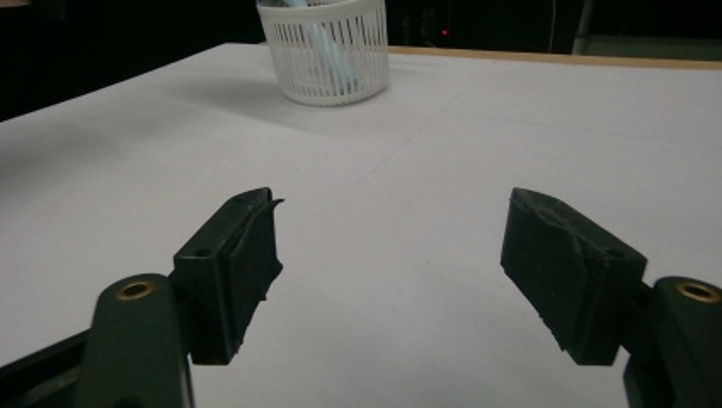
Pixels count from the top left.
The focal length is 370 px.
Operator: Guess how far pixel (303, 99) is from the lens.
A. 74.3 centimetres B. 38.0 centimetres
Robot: B.
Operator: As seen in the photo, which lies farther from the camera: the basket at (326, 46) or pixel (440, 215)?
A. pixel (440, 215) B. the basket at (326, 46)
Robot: B.
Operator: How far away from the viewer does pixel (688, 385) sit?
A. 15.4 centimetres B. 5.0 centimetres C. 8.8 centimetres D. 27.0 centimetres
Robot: B.
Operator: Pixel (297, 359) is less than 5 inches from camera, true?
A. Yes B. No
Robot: B.
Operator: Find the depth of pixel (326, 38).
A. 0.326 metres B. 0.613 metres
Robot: A.
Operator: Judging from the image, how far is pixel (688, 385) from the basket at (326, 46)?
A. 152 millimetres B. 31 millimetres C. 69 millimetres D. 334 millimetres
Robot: D.
